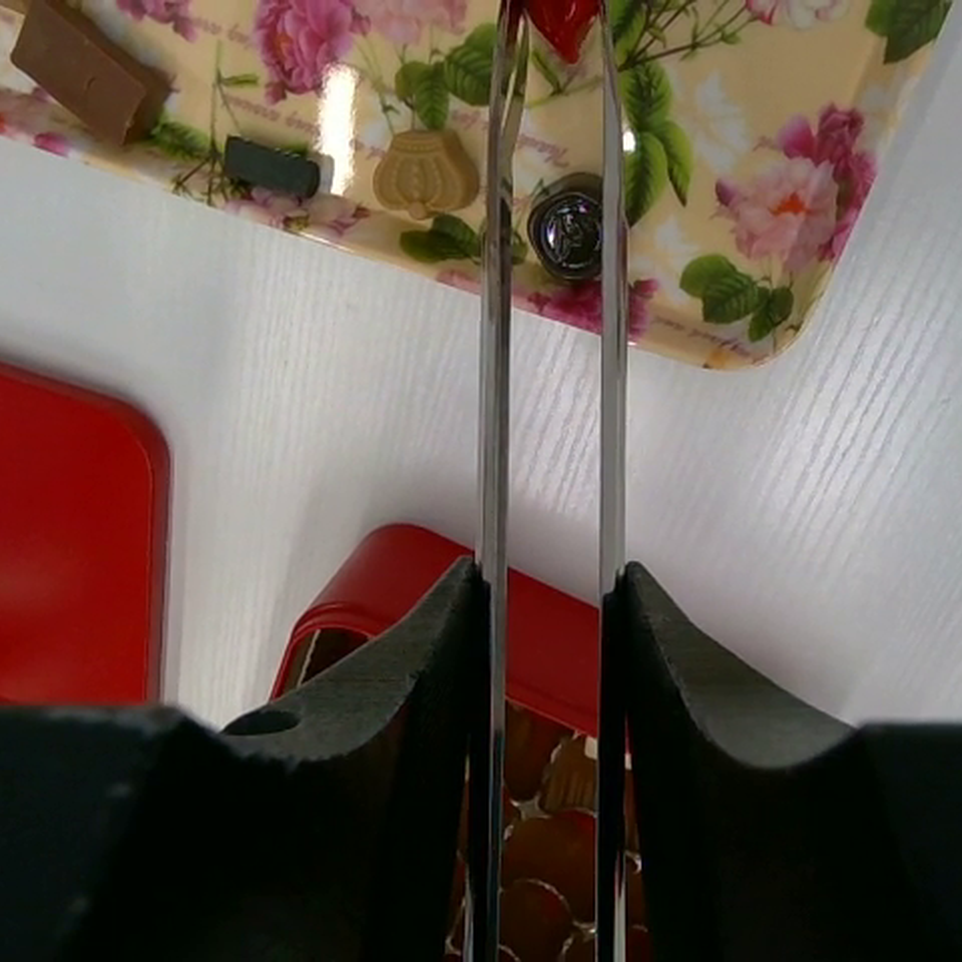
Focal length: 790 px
From the hand's current position, the tray seen at x=764, y=105 is to the right.
The side offset from the fingertips to the chocolate seen at x=113, y=91 works out to 12.3 cm left.
In the gripper's forward direction, the gap from the tips to the chocolate seen at x=113, y=91 measures 13.8 cm.
From the viewpoint of this photo, the tray seen at x=764, y=105 is 20.5 cm away.
